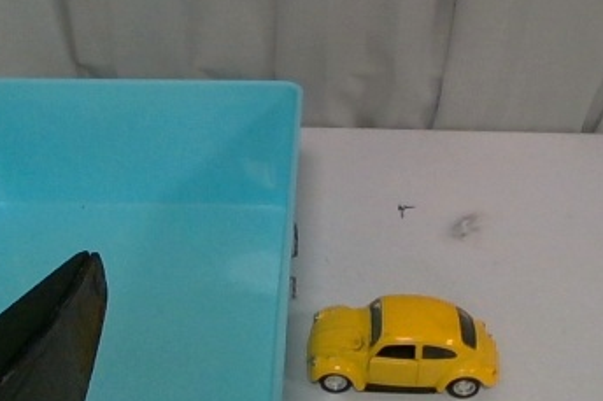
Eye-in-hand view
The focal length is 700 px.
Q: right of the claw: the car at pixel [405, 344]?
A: yes
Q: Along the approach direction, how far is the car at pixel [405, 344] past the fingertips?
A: 17.6 centimeters
